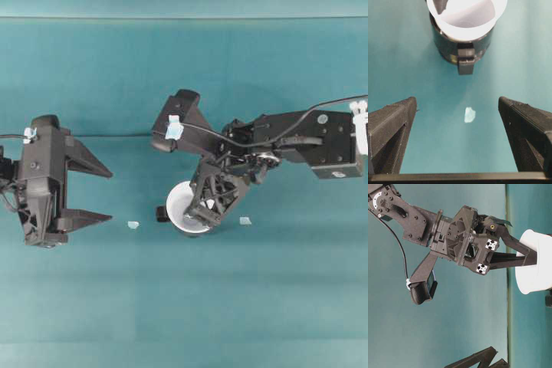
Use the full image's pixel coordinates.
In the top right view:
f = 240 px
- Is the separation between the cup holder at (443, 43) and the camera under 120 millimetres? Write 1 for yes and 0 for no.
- 0
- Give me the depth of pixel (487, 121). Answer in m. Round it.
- 0.28 metres
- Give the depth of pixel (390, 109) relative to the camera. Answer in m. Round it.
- 0.13 metres
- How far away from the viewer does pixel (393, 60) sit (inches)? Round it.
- 12 inches
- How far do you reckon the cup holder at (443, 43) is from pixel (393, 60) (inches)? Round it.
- 3 inches
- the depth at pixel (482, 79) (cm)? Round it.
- 30 centimetres
